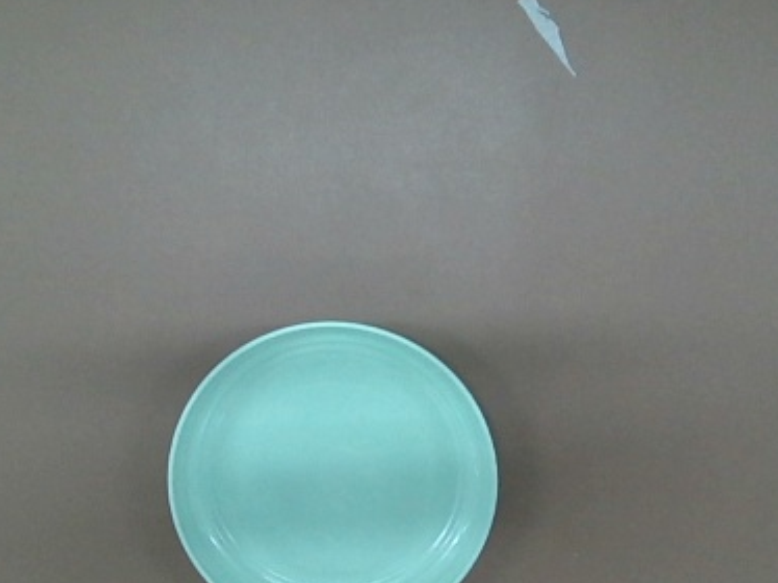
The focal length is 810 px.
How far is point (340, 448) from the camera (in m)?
0.502
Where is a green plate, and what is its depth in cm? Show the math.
Location: (333, 459)
Edges: (169, 479), (496, 479)
Size in pixels = 496 − 169 = 327 px
True size ≈ 19.6 cm
Depth = focal length × true size ÷ size in pixels = 810 × 19.6 ÷ 327 = 48.6 cm
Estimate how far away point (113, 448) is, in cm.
50.7
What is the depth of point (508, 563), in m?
0.520
